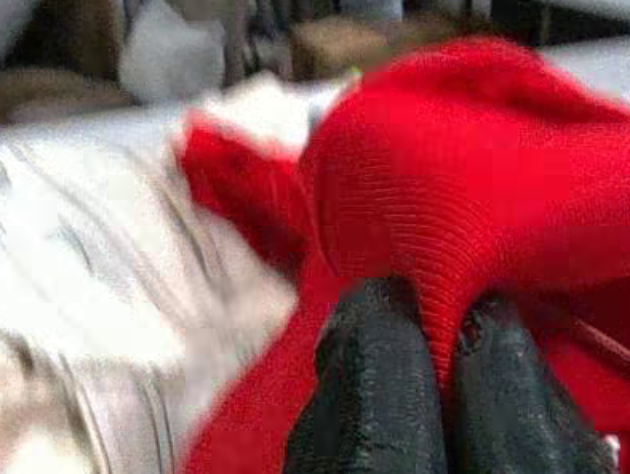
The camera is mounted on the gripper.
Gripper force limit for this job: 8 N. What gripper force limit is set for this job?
8 N

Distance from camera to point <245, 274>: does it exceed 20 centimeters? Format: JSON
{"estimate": true}

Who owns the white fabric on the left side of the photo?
The photo can't show who owns it.

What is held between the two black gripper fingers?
Ribbed red fabric

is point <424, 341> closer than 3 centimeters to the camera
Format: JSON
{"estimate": false}

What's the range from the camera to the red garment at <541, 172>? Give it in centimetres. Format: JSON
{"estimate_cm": 9.4}

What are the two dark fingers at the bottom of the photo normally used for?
They are used for gripping and picking up objects.

